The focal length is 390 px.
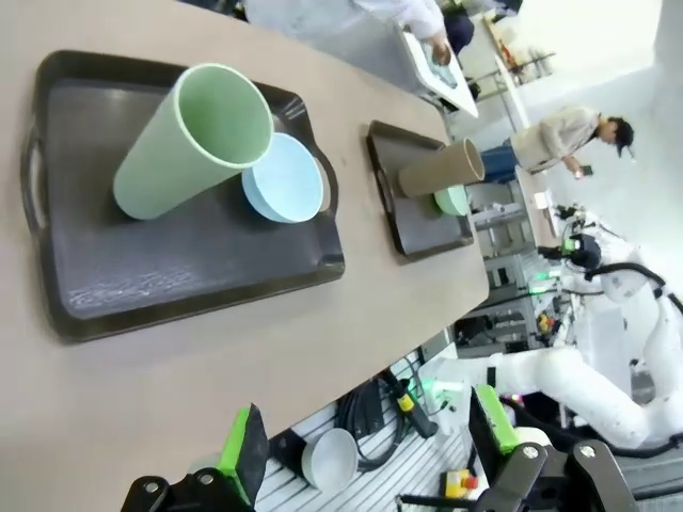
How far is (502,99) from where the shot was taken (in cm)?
378.1

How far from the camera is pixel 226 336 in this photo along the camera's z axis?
15.87 inches

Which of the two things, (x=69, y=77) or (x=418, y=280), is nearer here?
(x=69, y=77)

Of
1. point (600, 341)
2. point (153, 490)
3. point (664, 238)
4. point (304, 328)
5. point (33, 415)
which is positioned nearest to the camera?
point (153, 490)

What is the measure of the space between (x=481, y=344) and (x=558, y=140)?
5.234ft

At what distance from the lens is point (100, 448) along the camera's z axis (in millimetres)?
268

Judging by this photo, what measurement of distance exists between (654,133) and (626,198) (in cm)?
97.5

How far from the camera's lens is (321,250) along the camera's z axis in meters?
0.545

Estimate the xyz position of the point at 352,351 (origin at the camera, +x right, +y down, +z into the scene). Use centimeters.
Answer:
(1.6, 13.1, 55.7)

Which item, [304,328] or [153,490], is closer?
[153,490]

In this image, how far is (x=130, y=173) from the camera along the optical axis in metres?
0.287

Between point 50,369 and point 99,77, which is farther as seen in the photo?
point 99,77

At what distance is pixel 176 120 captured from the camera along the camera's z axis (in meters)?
0.222

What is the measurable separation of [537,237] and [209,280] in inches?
85.21

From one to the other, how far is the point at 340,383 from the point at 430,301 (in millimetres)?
323

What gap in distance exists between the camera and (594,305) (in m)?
2.369

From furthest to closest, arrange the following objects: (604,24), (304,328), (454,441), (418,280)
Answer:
(604,24), (454,441), (418,280), (304,328)

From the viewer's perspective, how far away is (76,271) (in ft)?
0.940

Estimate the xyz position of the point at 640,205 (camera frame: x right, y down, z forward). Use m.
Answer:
(3.885, -0.737, 3.941)

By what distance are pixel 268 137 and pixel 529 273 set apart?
8.077 feet

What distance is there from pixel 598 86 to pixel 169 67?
4.214 m

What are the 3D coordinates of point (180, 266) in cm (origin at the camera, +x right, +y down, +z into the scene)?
(-16.4, 0.4, 37.2)

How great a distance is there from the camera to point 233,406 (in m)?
0.388
